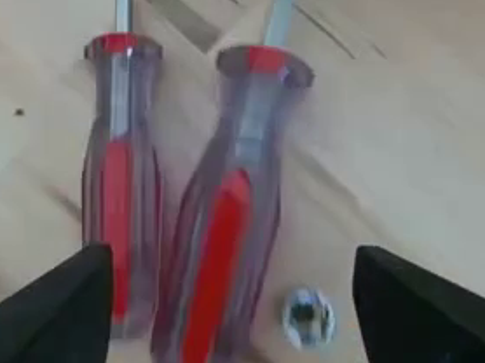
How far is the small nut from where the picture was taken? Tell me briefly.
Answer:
The distance from the camera to the small nut is 6.5 inches.
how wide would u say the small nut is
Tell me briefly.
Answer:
To fit around the small nut, the fingers should spread 0.6 inches.
